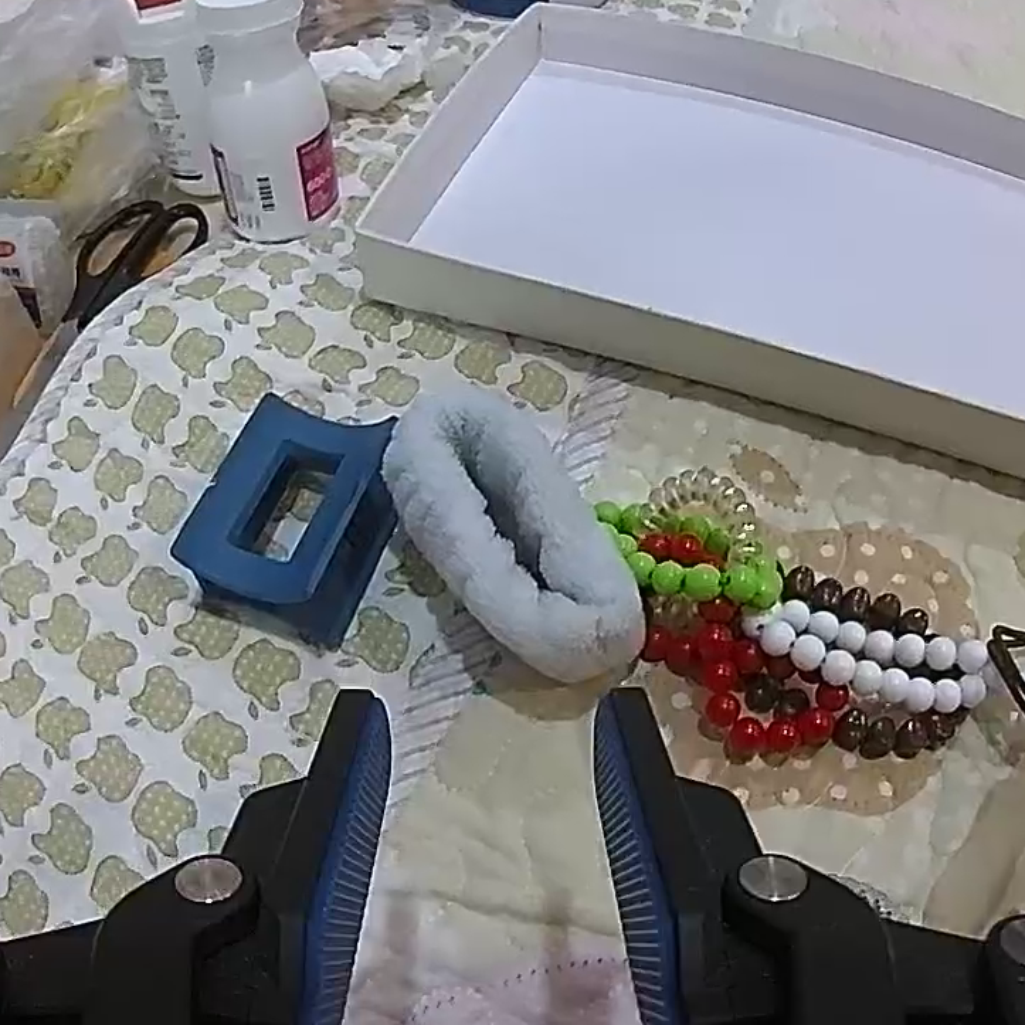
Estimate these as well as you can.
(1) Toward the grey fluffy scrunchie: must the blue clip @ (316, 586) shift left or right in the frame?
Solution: right
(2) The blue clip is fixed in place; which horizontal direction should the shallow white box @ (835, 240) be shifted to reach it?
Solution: left
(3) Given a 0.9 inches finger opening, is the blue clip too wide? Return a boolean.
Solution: true
